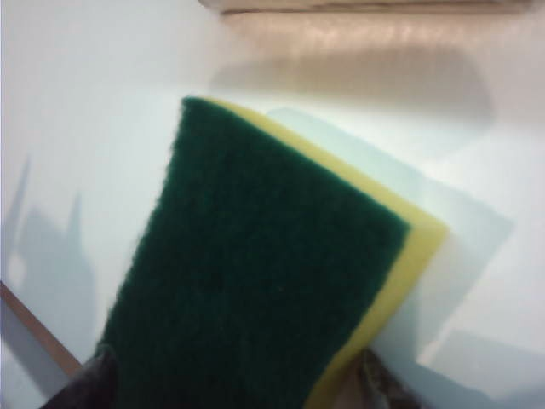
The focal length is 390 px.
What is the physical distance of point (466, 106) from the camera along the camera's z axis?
88 millimetres

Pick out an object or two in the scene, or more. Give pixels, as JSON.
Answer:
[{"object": "sponge", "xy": [265, 273]}]

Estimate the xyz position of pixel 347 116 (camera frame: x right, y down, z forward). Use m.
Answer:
(0.019, -0.024, 0.105)

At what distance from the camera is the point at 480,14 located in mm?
86

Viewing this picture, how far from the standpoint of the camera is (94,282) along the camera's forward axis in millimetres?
181

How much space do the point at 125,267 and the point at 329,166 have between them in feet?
0.349

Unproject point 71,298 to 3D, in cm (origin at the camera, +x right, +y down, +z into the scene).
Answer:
(-10.2, 4.7, 19.4)

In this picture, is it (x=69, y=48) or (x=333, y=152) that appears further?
(x=69, y=48)

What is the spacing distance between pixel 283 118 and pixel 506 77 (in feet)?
0.192

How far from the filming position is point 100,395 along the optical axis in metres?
0.084

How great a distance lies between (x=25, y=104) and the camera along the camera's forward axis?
22.7 cm

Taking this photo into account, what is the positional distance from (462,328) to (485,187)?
3.2cm

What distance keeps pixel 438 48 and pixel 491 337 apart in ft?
0.218

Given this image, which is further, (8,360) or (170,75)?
(8,360)

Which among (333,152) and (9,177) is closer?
(333,152)

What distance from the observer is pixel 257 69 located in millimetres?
124

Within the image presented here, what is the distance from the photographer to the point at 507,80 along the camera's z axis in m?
0.083

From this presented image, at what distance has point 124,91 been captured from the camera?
0.548ft
